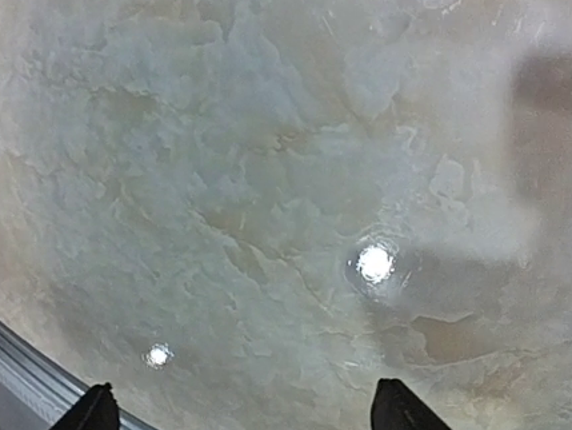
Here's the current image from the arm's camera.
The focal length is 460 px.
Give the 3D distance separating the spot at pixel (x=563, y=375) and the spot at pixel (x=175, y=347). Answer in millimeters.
234 mm
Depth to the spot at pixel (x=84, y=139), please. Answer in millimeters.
261 mm
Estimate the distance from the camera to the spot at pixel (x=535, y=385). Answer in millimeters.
192 mm
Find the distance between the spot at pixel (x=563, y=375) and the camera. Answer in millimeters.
184 mm
